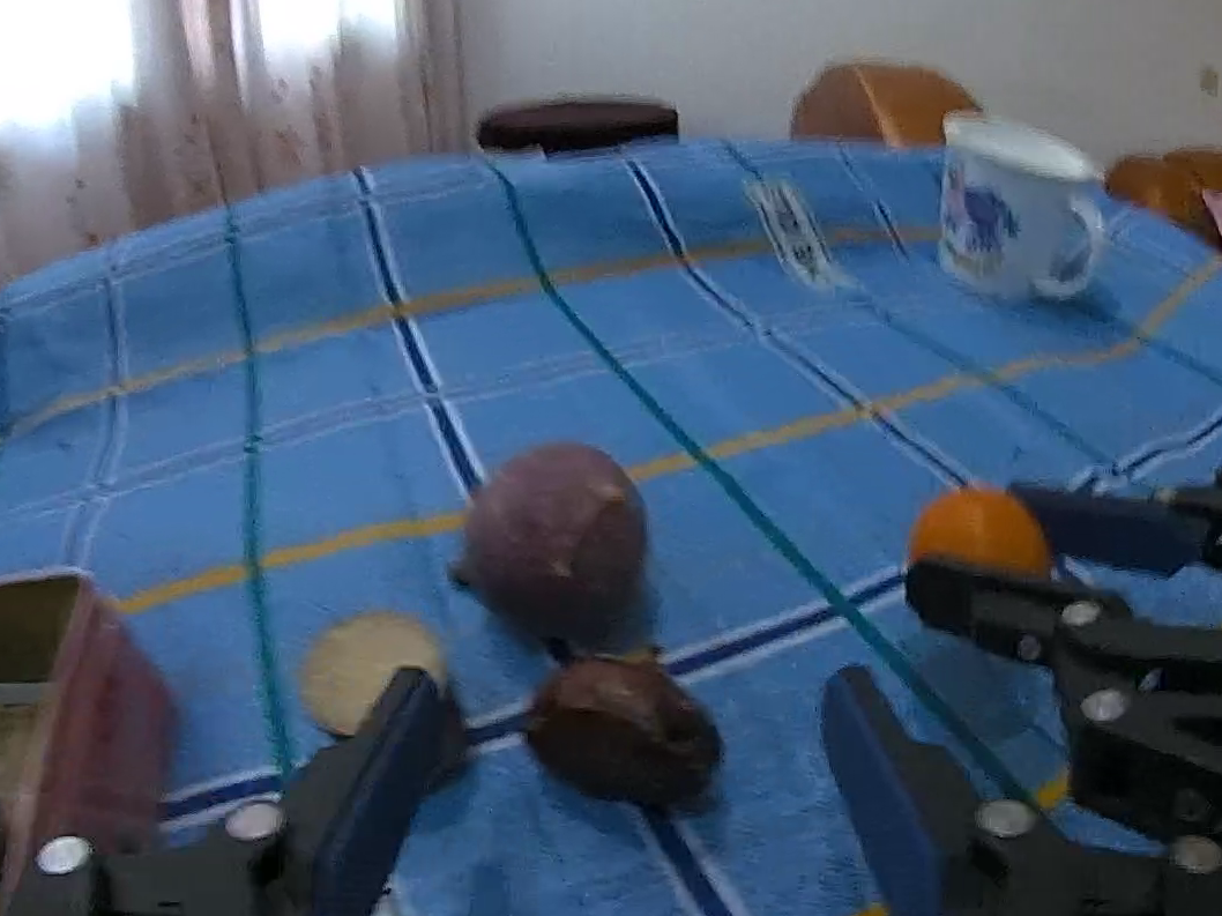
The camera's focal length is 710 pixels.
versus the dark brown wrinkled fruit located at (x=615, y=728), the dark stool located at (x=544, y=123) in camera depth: farther
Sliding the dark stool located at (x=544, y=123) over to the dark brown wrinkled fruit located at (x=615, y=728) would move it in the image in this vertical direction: down.
